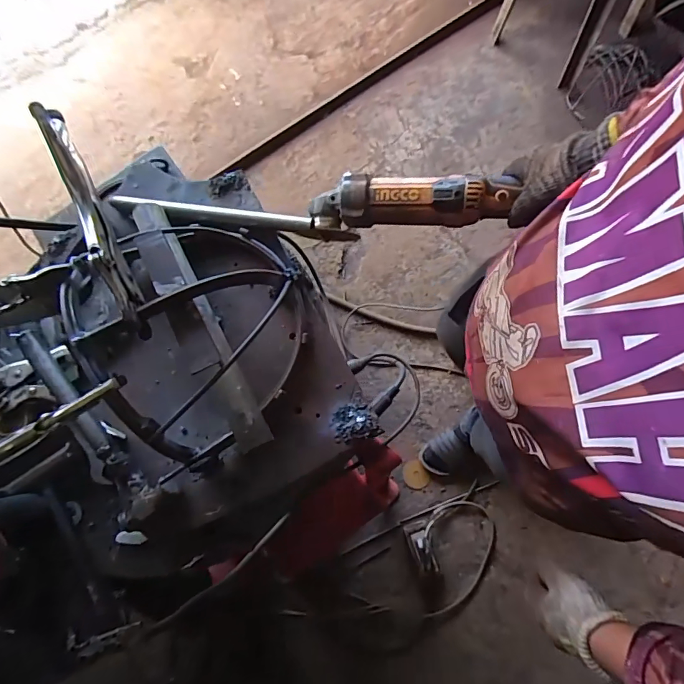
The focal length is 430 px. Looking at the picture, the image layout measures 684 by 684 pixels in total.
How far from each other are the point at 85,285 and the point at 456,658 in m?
1.223

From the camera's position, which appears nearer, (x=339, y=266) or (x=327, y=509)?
(x=327, y=509)

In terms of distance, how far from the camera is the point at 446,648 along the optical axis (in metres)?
1.101

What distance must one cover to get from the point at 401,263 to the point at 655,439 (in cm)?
117.4

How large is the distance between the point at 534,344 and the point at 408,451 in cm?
100.9

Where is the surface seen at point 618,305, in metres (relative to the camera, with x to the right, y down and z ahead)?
(0.144, -0.019, 0.225)

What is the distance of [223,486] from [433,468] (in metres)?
0.869

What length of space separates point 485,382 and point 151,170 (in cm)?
46.4

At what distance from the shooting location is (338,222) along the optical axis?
61.8 cm

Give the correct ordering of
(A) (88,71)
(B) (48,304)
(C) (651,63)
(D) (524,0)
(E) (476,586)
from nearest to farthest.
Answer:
(B) (48,304)
(E) (476,586)
(C) (651,63)
(D) (524,0)
(A) (88,71)

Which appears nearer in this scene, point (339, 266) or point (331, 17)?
point (339, 266)

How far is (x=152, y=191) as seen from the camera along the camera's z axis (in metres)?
0.521

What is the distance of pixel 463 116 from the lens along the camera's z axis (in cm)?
142.1

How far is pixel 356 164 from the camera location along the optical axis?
55.73 inches

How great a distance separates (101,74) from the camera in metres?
1.813

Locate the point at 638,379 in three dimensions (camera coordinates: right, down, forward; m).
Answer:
(0.147, 0.018, 0.214)

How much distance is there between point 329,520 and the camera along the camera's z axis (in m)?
0.977

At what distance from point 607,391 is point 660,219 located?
0.089 meters

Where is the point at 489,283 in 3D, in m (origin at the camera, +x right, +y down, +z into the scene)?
(0.113, -0.045, 0.331)

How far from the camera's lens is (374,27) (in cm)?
154.7

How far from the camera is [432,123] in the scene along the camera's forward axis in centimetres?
142.5

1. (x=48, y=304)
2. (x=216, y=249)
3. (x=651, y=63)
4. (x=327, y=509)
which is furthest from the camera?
(x=651, y=63)

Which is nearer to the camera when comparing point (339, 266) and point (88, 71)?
point (339, 266)
